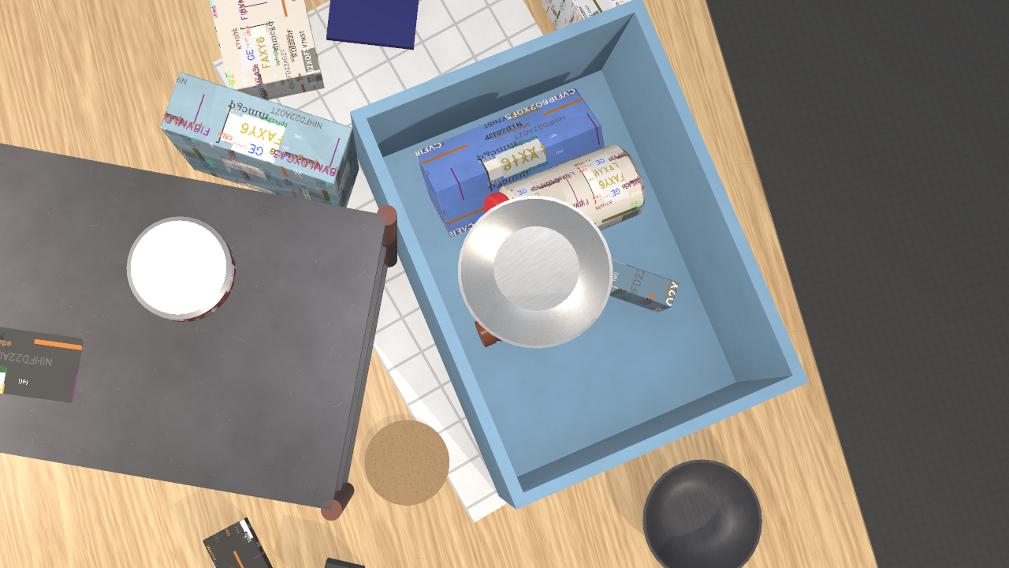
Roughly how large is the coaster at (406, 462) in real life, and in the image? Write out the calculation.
Physical size ≈ 9.0 cm
Endpoints: (406, 420), (406, 505)
Size in pixels = 505 - 420 = 85 px
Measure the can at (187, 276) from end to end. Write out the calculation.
Physical size ≈ 8.7 cm
Endpoints: (142, 231), (218, 307)
Size in pixels = sqrt((218 - 142)^2 + (307 - 231)^2) = 107 px
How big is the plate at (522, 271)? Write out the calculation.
Physical size ≈ 15.1 cm
Endpoints: (458, 271), (612, 271)
Size in pixels = 612 - 458 = 154 px
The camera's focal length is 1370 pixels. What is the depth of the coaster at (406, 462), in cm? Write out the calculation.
Depth = focal length * physical size / size in pixels = 1370 * 9.0 / 85 = 145.1 cm
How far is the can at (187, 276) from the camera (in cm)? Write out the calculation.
Depth = focal length * physical size / size in pixels = 1370 * 8.7 / 107 = 111.4 cm
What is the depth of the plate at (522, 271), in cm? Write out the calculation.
Depth = focal length * physical size / size in pixels = 1370 * 15.1 / 154 = 134.3 cm
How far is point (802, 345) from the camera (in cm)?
151.6
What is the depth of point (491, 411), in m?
1.478
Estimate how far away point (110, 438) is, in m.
1.134
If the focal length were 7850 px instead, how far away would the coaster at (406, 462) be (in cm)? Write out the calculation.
Depth = focal length * physical size / size in pixels = 7850 * 9.0 / 85 = 831.2 cm
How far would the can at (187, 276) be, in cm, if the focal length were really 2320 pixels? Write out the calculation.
Depth = focal length * physical size / size in pixels = 2320 * 8.7 / 107 = 188.6 cm
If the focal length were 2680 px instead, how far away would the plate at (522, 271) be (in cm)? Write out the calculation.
Depth = focal length * physical size / size in pixels = 2680 * 15.1 / 154 = 262.8 cm
